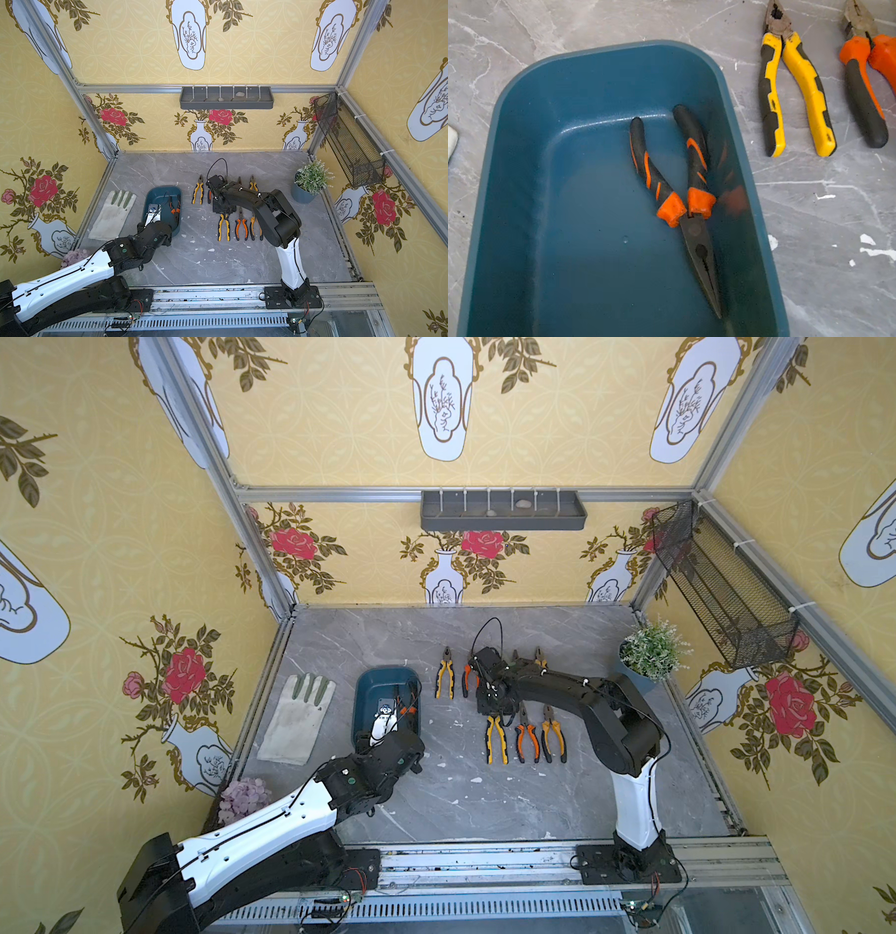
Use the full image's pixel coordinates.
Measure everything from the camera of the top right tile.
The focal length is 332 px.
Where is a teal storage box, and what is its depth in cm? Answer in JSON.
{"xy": [488, 232], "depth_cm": 20.1}
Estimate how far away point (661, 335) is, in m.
0.218
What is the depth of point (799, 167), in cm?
26.4
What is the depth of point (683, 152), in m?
0.280
